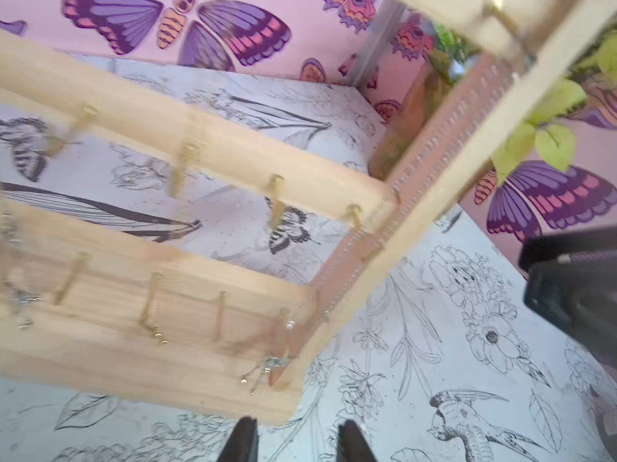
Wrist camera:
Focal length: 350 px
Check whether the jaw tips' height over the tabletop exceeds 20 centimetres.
Nope.
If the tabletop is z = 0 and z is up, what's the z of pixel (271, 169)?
17.8 centimetres.
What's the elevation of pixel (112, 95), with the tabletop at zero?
18.0 centimetres.
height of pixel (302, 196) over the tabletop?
17.3 centimetres.
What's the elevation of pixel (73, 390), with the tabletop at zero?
0.0 centimetres.
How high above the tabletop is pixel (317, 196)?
17.5 centimetres.
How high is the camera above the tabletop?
26.8 centimetres.
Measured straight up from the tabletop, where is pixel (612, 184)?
15.5 centimetres.
